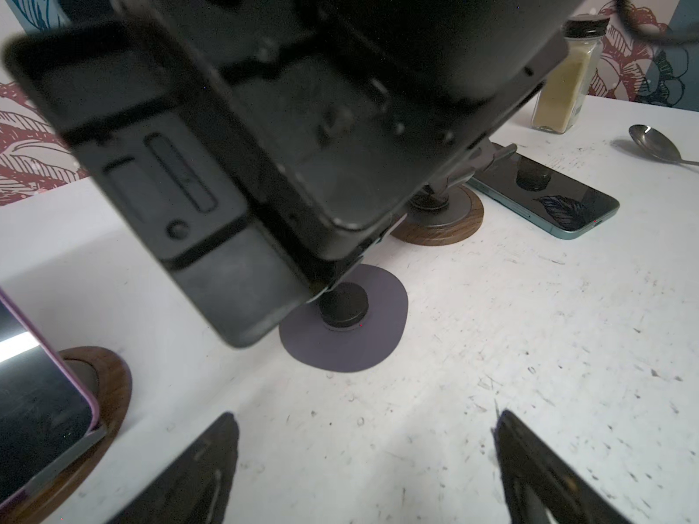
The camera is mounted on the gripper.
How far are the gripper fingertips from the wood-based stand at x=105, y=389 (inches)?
approx 6 in
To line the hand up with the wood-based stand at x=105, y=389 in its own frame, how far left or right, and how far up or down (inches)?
left 6 in, down 2 in
